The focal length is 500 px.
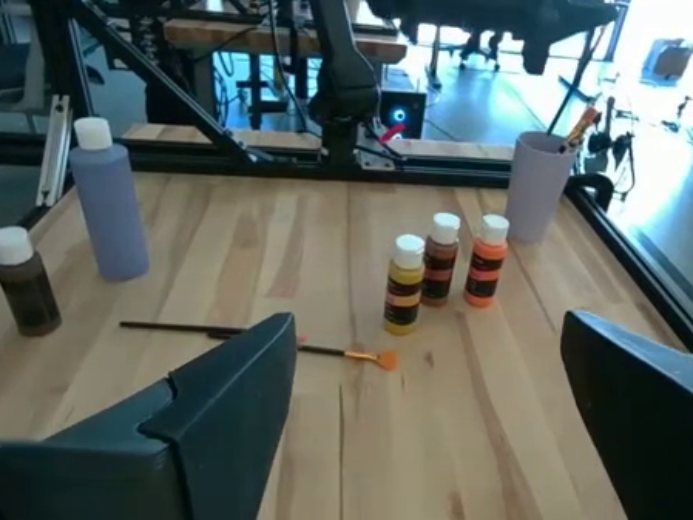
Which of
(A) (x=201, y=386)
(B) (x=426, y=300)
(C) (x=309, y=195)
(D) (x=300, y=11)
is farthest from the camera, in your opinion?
(D) (x=300, y=11)

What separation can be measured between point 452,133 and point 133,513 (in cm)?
318.3

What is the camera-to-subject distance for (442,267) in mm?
504

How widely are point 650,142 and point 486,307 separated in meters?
3.64

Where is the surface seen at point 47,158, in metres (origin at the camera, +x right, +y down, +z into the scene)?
(-0.383, -0.132, 0.677)

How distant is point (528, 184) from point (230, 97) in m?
2.66

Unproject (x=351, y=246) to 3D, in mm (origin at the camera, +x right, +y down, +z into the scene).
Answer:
(7, -17, 622)

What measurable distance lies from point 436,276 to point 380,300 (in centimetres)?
6.7

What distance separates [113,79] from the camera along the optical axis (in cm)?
283.5

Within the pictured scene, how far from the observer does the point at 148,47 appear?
1707 mm

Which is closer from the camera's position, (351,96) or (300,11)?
(351,96)

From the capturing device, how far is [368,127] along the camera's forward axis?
2.546 feet

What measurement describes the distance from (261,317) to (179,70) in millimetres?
1494

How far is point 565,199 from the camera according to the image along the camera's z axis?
756mm

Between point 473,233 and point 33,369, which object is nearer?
point 33,369

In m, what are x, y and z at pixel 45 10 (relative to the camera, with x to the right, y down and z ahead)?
(-0.366, -0.306, 0.637)

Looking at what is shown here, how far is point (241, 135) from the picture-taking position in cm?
89.1

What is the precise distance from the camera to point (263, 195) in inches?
28.39

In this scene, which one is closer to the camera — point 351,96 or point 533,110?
point 351,96

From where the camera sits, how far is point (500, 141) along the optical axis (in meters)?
3.00

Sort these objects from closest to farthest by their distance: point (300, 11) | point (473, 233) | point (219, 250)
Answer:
point (219, 250), point (473, 233), point (300, 11)

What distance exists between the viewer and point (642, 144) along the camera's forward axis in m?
3.36

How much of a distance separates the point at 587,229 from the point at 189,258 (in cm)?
53.2
